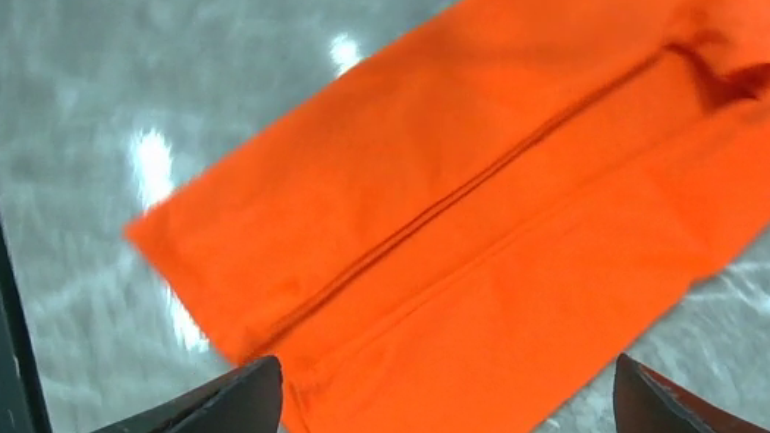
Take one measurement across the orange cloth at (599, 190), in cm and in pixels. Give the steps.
Physical span ≈ 23.9 cm
Endpoints: (451, 9), (683, 291)
Span in the image = √((683 − 451)² + (291 − 9)²) = 365 px
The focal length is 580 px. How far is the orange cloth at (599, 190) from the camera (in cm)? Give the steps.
Depth = focal length × physical span ÷ span in the image = 580 × 23.9 ÷ 365 = 38.0 cm
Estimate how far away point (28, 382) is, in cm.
30.5
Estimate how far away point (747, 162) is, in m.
0.389
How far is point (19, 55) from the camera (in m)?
0.334
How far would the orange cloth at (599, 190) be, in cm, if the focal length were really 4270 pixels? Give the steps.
Depth = focal length × physical span ÷ span in the image = 4270 × 23.9 ÷ 365 = 279.6 cm
